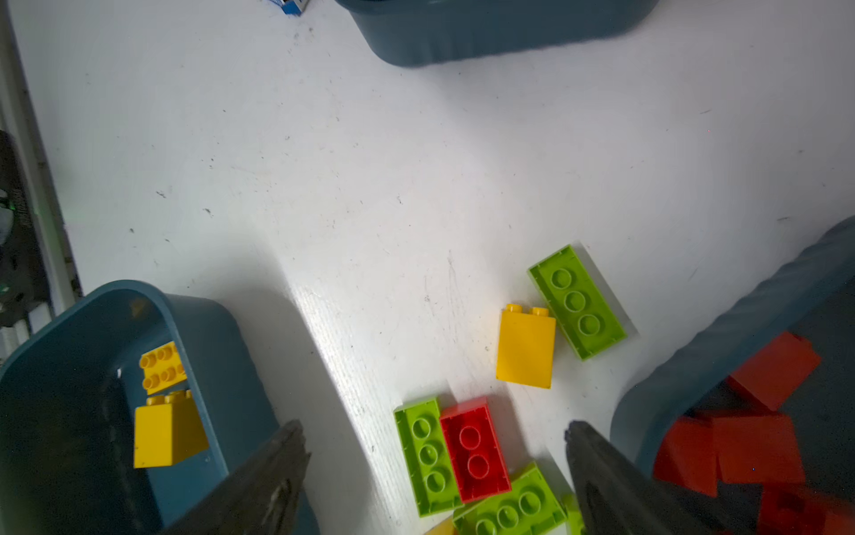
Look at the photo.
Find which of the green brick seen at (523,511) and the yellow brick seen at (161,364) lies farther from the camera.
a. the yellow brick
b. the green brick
a.
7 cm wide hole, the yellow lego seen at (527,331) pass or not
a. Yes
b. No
a.
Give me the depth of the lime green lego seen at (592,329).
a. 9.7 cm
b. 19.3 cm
b.
